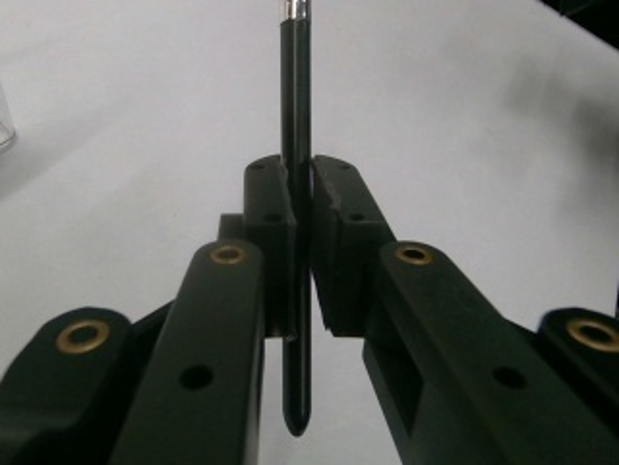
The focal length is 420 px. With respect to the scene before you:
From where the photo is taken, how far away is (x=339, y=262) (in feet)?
0.264

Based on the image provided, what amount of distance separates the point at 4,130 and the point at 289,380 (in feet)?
0.555

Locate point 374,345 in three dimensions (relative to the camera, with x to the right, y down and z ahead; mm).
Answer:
(12, 22, 82)

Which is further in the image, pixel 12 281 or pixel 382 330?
pixel 12 281

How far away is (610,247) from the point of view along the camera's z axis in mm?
292

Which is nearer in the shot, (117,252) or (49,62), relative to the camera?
(117,252)

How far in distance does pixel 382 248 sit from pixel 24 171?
0.547ft

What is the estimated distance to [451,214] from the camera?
0.251m

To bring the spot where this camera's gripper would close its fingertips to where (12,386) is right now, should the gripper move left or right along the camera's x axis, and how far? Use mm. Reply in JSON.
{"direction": "left", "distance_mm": 31}

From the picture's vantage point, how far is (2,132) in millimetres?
173

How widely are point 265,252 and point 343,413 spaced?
4.53 inches

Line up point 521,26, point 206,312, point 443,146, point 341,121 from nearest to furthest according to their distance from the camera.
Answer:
point 206,312
point 341,121
point 443,146
point 521,26

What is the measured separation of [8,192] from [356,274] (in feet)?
0.522

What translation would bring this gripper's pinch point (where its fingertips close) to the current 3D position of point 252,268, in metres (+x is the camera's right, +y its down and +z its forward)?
(-0.005, 0.011, -0.036)

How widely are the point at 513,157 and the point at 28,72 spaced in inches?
11.84

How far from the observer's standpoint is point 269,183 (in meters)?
0.092

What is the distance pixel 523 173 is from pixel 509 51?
5.83 inches

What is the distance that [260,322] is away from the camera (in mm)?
65

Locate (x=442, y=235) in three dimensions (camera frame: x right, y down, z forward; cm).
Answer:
(7.3, 0.2, 24.0)

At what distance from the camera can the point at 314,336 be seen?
18.3 centimetres

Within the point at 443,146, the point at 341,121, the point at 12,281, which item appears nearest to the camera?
the point at 12,281

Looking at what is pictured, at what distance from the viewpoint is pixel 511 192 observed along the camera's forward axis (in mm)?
283

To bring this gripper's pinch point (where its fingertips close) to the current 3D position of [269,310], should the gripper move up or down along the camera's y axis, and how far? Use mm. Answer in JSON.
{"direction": "down", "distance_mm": 20}

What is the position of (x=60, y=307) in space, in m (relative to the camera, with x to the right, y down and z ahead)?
(-0.094, 0.028, 0.151)

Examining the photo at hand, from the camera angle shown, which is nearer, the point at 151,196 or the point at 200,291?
the point at 200,291

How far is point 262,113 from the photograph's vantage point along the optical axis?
0.238 m

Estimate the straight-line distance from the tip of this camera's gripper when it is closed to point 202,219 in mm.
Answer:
94
